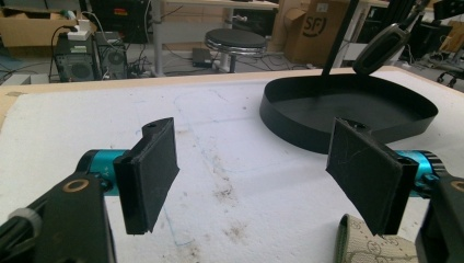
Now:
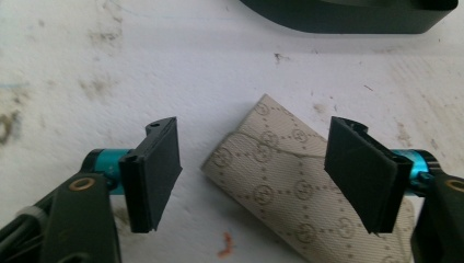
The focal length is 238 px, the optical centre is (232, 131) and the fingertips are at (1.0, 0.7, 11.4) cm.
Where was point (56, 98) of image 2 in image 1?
[214, 246]
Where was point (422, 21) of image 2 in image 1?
[421, 126]
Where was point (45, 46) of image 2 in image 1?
[193, 209]
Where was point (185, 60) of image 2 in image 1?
[279, 198]
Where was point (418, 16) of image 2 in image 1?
[417, 124]
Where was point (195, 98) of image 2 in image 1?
[299, 225]
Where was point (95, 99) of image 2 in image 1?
[238, 241]
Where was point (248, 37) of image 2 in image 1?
[310, 169]
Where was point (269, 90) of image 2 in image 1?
[344, 207]
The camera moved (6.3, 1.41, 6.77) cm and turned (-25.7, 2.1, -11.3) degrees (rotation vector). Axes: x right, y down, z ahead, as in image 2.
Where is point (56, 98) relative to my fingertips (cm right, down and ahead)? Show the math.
Match in image 1: (214, 246)
Lens distortion: small
With the camera's turn undone = (214, 246) rotated by (25.7, -2.1, 11.3) degrees = (197, 126)
Shift in x = 197 - 56 = 141 px
Pixels from centre = 197 - 232 = -35 px
Depth = (focal length * move right - pixels from centre * move ahead) / shift = (238 * 6.3 - (-35) * 6.77) / 141 = (1499.4 - (-236.95)) / 141 = 1736.35 / 141 = 12.3 cm
Right of the camera = (x - centre x) * depth / focal length = (56 - 232) * 12.3 / 238 = -9.1 cm
Down from the camera = (y - centre y) * depth / focal length = (98 - 131) * 12.3 / 238 = -1.7 cm
Offset = (right, down, depth) - fingertips = (-9.1, -1.7, 12.3) - (1.0, 0.7, 11.4) = (-10.1, -2.4, 0.9) cm
Would closing now pinch that exact spot? no
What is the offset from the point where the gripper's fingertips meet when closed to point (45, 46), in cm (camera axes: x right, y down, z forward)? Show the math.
Match in image 1: (193, 209)
Lens distortion: small
With the camera's turn undone = (193, 209) rotated by (25.7, -2.1, 11.3) degrees = (182, 91)
Shift in x = 182 - 45 = 137 px
Pixels from centre = 182 - 232 = -50 px
Depth = (focal length * move right - pixels from centre * move ahead) / shift = (238 * 6.3 - (-50) * 6.77) / 137 = (1499.4 - (-338.5)) / 137 = 1837.9 / 137 = 13.4 cm
Right of the camera = (x - centre x) * depth / focal length = (45 - 232) * 13.4 / 238 = -10.5 cm
Down from the camera = (y - centre y) * depth / focal length = (46 - 131) * 13.4 / 238 = -4.8 cm
Offset = (right, down, depth) - fingertips = (-10.5, -4.8, 13.4) - (1.0, 0.7, 11.4) = (-11.5, -5.5, 2.0) cm
Would closing now pinch that exact spot? no
